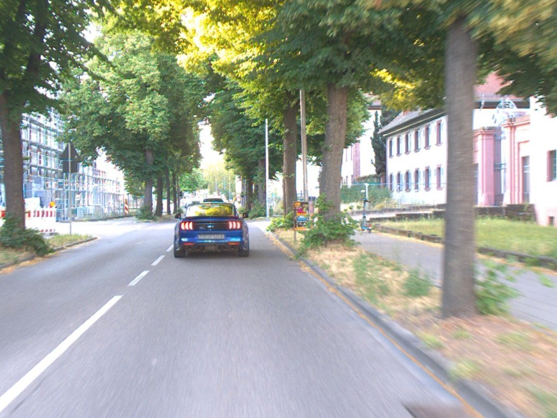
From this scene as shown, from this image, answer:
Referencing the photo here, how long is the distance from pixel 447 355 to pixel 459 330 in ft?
3.84

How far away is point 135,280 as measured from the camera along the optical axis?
15.6 meters

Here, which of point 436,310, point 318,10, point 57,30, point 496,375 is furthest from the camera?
point 57,30

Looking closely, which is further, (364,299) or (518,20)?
(364,299)

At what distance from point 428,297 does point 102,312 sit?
14.9 feet

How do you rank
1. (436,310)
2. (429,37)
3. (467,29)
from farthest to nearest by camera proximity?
(429,37)
(436,310)
(467,29)

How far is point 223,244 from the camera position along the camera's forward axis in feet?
63.2

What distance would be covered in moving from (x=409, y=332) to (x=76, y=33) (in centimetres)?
1583

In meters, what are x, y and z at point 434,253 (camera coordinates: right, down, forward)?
(3.87, 1.04, 20.17)

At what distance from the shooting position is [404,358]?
8.12m

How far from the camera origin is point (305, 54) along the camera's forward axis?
18112 mm

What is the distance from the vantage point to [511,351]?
7478 millimetres

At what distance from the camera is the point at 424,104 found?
2251cm

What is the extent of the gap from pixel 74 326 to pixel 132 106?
4414cm

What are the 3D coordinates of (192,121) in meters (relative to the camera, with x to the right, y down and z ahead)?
(-7.24, -7.04, 67.60)

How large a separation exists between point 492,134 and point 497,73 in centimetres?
2775

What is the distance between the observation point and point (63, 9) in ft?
73.5

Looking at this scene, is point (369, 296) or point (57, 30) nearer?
point (369, 296)

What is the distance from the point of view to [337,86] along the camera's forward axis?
63.6ft

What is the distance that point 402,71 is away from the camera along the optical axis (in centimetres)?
1940

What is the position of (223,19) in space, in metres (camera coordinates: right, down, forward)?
(-1.76, -5.82, 25.73)

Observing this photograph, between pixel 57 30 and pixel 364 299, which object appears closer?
pixel 364 299

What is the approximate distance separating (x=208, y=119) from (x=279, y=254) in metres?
47.5
